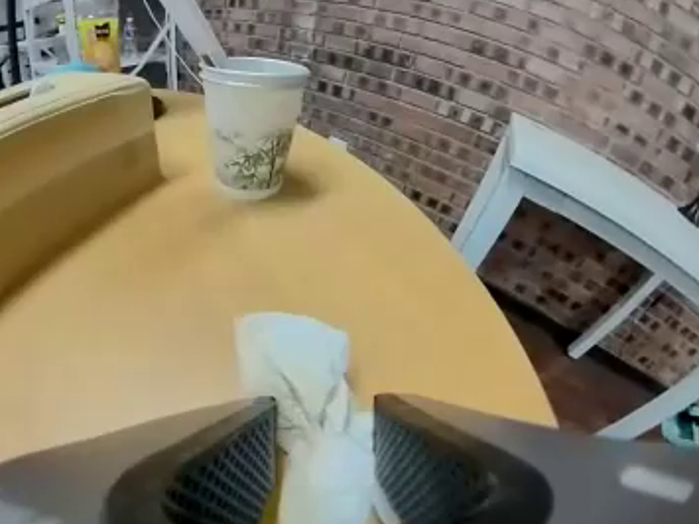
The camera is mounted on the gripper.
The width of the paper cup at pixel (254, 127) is six centimetres.
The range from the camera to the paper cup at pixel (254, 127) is nineteen centimetres.
